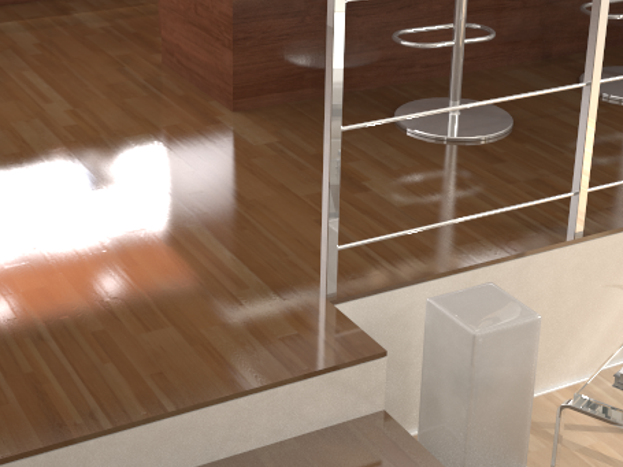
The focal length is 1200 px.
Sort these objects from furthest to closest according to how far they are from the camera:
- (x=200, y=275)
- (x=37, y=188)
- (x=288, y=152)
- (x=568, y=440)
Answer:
(x=288, y=152) > (x=37, y=188) > (x=568, y=440) > (x=200, y=275)

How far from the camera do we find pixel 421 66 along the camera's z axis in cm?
434

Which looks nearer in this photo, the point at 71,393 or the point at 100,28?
the point at 71,393

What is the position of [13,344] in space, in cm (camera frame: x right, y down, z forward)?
(-66, 24, 264)

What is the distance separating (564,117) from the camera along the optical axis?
13.2 ft

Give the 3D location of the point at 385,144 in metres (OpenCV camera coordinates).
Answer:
(0.23, -0.28, 3.78)

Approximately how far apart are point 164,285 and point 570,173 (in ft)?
4.44

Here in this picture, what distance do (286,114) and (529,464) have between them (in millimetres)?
1490

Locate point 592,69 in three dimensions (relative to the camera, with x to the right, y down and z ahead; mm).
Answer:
(698, -411, 3010)

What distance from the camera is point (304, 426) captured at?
2.62 meters

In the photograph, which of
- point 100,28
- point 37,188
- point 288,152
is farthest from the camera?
point 100,28

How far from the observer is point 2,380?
251 centimetres

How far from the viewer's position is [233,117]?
13.0 feet

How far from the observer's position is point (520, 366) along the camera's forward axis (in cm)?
279

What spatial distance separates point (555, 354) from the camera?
332 centimetres

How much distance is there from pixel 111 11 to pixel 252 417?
304 centimetres

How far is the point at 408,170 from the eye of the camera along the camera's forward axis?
3.59 meters

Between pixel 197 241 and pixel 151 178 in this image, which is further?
pixel 151 178

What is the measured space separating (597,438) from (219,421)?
1.15m

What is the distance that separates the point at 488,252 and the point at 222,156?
950 millimetres

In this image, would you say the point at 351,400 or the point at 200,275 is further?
the point at 200,275

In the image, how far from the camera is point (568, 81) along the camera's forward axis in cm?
438

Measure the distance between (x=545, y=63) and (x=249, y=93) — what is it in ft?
4.06
